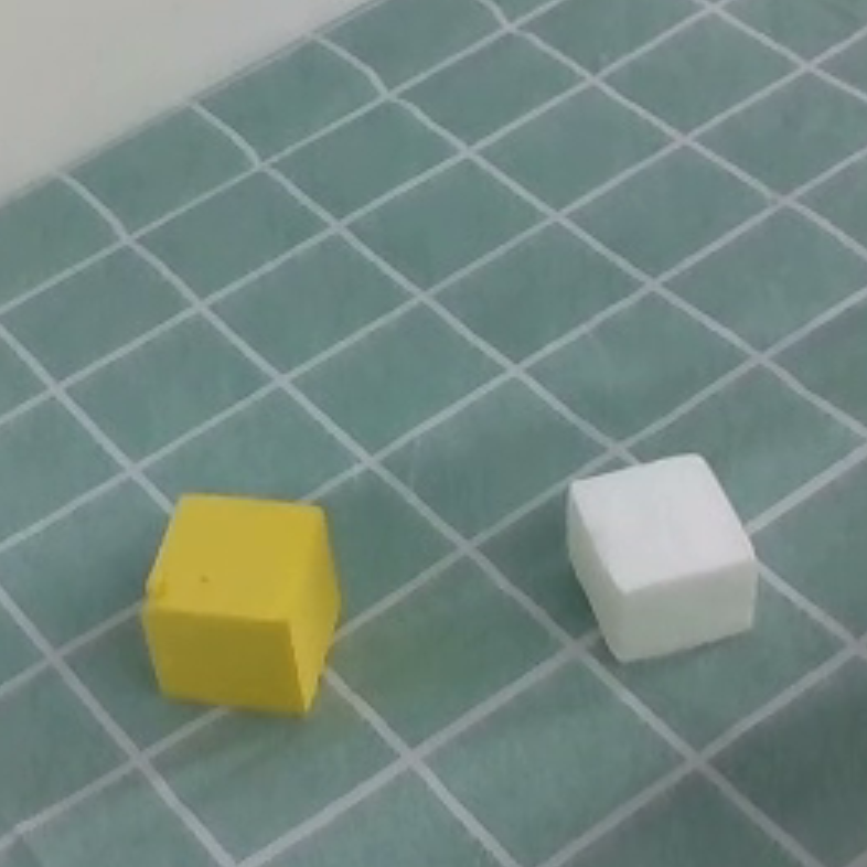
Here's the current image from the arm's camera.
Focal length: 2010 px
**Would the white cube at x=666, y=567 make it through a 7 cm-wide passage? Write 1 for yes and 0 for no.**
1

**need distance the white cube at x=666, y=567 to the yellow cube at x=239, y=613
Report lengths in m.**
The distance separating the white cube at x=666, y=567 and the yellow cube at x=239, y=613 is roughly 0.10 m.

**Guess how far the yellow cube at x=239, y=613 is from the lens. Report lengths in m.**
The distance between the lens and the yellow cube at x=239, y=613 is 0.45 m.

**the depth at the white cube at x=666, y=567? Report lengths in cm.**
Seen from the camera, the white cube at x=666, y=567 lies at a depth of 45 cm.

